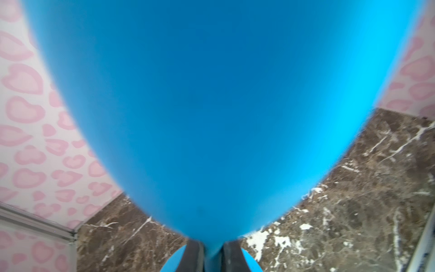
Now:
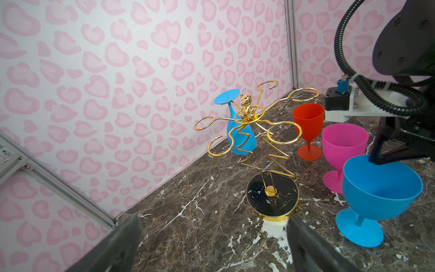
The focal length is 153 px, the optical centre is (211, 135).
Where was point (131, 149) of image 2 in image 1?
[84, 154]
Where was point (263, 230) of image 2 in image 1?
hidden
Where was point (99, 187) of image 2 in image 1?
[46, 200]
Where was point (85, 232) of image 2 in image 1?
[33, 255]
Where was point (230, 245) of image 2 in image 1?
hidden
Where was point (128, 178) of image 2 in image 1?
[84, 185]
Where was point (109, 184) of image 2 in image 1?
[61, 195]
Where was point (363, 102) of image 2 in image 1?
moved
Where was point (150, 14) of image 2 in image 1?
out of view
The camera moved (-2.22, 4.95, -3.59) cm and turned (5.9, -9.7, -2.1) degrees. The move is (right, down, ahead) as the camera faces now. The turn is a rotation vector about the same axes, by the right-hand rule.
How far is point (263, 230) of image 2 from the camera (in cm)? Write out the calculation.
Match in image 1: hidden, so can't triangulate
Estimated depth ≈ 42.4 cm
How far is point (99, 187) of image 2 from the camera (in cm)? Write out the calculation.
Match in image 1: (46, 200)
Lens distortion: small
With the camera's turn undone = (46, 200) rotated by (-5.9, 9.7, 2.1) degrees = (86, 203)
Disparity in y = 203 − 187 = 16 px
Pixels from centre = 203 − 135 = 68 px
Depth = (focal length × move down − pixels from centre × move ahead) / disparity = (153 × 4.95 − 68 × (-3.59)) / 16 = (757.35 − (-244.12)) / 16 = 1001.47 / 16 = 62.6 cm
